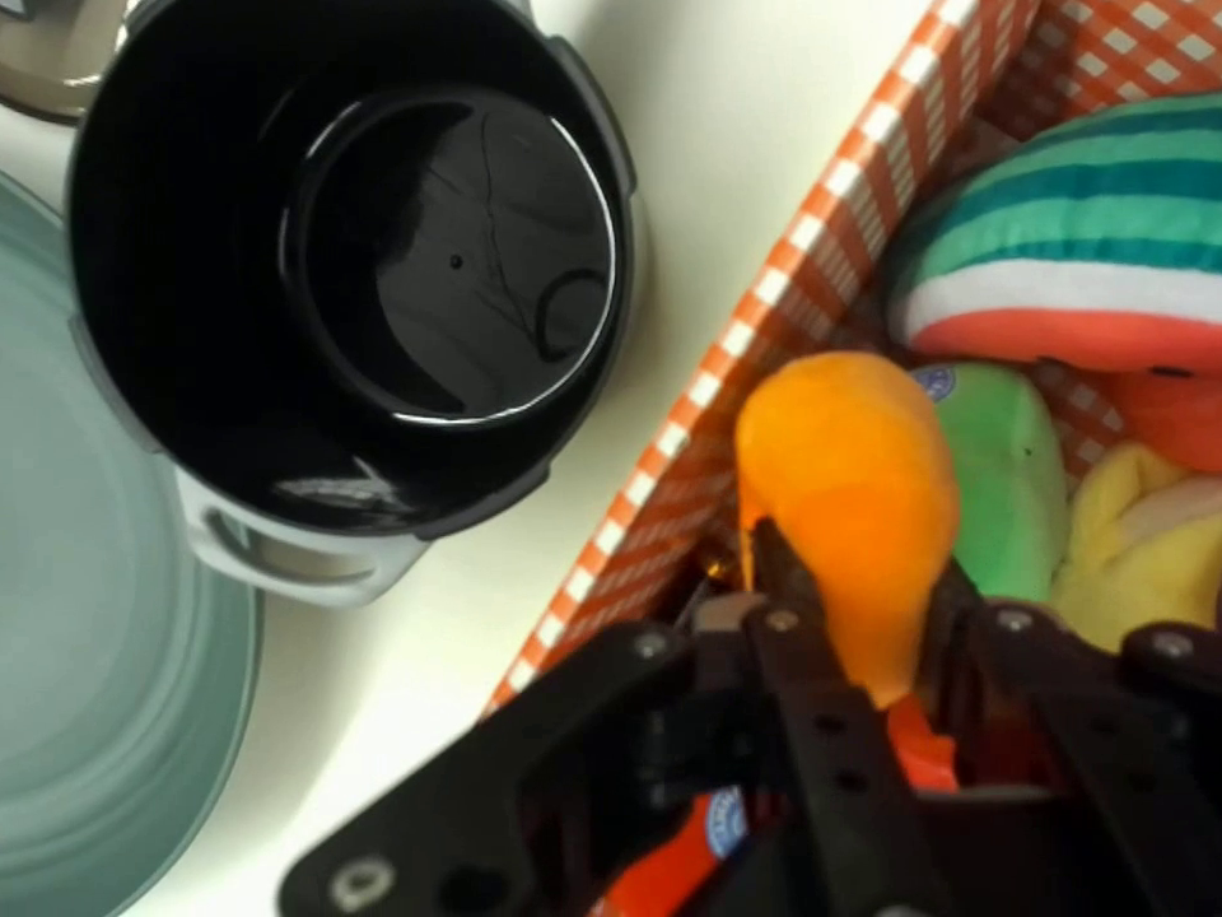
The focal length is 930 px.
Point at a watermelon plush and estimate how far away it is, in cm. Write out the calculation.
Position in the image: (1198, 228)
Opposite edges: (1176, 371), (1205, 94)
Span in pixels = sqrt((1205 - 1176)**2 + (371 - 94)**2) = 279 px
Physical span ~ 5.2 cm
Distance = focal length * physical span / span in pixels = 930 * 5.2 / 279 = 17.3 cm
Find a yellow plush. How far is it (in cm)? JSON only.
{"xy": [1137, 575], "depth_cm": 21.6}
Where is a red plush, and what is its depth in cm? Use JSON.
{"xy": [672, 871], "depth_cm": 21.4}
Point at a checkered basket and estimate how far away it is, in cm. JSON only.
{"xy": [733, 329], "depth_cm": 16.3}
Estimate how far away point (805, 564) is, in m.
0.147
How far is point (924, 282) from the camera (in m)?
0.207
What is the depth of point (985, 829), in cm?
9.2
